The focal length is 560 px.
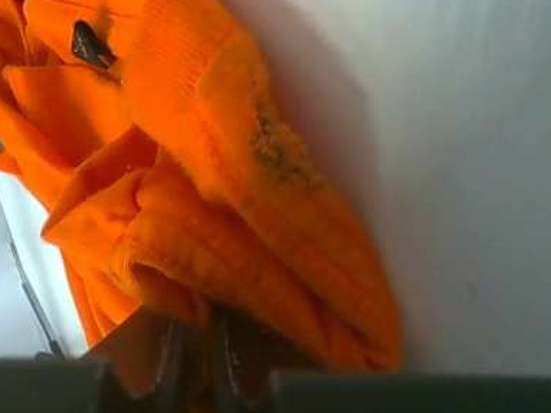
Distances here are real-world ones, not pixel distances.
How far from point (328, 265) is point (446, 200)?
1.04 inches

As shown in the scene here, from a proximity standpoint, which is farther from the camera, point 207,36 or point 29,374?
point 207,36

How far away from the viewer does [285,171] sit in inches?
4.63

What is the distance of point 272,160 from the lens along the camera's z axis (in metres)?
0.117

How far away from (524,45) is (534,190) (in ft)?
0.073

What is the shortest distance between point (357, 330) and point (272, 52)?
0.213ft

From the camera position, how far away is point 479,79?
92 millimetres

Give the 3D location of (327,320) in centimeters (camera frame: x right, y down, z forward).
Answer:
(1.0, 2.4, 11.9)

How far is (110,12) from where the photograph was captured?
159 mm

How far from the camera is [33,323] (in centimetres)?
96.6

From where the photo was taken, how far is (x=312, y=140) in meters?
0.130

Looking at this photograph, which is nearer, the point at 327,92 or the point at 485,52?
the point at 485,52

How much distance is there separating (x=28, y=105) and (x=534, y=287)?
0.560ft

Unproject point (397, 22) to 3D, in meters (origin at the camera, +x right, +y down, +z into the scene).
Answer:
(0.021, -0.032, 0.099)

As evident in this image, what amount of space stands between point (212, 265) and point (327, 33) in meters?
0.051

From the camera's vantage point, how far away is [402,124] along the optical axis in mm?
107

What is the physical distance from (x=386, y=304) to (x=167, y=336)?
0.053 m

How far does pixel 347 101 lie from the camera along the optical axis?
0.382ft

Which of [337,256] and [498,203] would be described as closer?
[498,203]

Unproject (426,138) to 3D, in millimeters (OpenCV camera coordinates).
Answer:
(27, -12, 104)

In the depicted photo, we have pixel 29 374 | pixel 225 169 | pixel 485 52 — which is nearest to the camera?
pixel 29 374

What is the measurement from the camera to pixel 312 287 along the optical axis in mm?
115

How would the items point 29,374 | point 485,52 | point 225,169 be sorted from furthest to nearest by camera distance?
1. point 225,169
2. point 485,52
3. point 29,374
